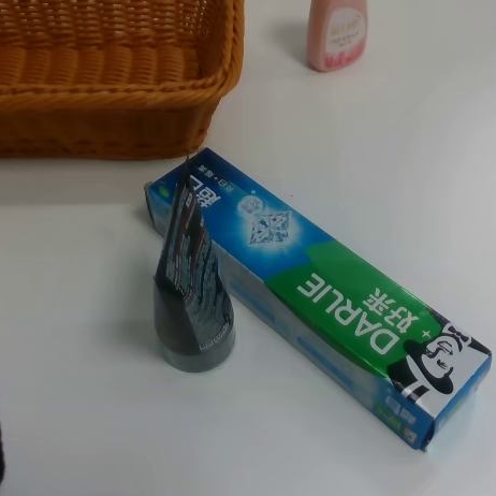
The dark tube at x=192, y=307: how far in front of the fingers, along the direction the hand points? Answer: ~19.9 centimetres
From fingertips to the basket at x=68, y=118, what's the distance? Answer: ~37.6 centimetres
The toothpaste box at x=336, y=301 - right of the hand or not? Return a boolean. Answer: true
How far should I advance the hand so its fingertips are level with the toothpaste box at x=336, y=301? Answer: ~24.1 centimetres
How far laterally do the gripper fingers have to travel to be aligned with the dark tube at x=192, y=307? Answer: left by 2.7 centimetres
